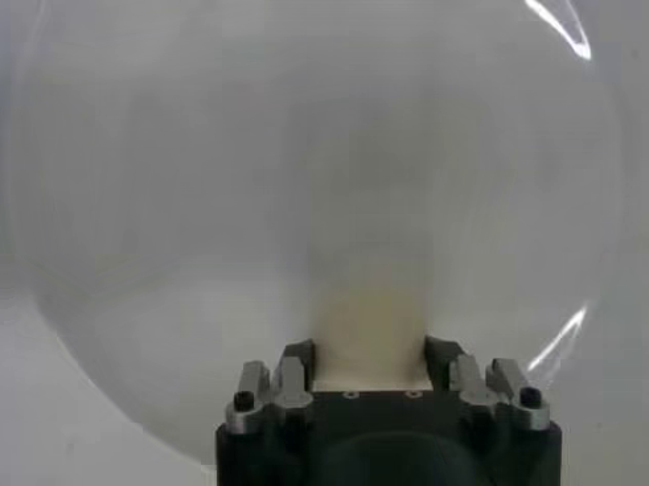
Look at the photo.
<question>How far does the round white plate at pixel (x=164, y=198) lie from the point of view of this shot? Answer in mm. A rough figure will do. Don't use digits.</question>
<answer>Two hundred nineteen millimetres.</answer>
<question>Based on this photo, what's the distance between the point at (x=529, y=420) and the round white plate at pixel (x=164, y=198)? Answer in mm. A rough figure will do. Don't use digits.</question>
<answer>One hundred eighty-six millimetres.</answer>
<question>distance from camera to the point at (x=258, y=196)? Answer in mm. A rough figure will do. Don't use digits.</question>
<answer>Two hundred twenty-seven millimetres.</answer>
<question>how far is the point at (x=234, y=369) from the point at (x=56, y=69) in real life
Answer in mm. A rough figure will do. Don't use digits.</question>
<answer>One hundred sixty-nine millimetres.</answer>
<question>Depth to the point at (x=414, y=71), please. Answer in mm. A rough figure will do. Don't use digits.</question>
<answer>Two hundred thirty-seven millimetres.</answer>
